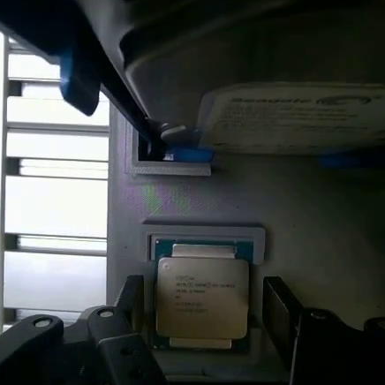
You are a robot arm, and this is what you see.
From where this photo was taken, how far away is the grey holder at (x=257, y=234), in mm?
~155 millimeters

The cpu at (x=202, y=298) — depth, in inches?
~6.0 inches

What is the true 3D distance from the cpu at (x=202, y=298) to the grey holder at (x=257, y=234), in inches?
~1.5 inches

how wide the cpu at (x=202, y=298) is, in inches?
~1.6 inches

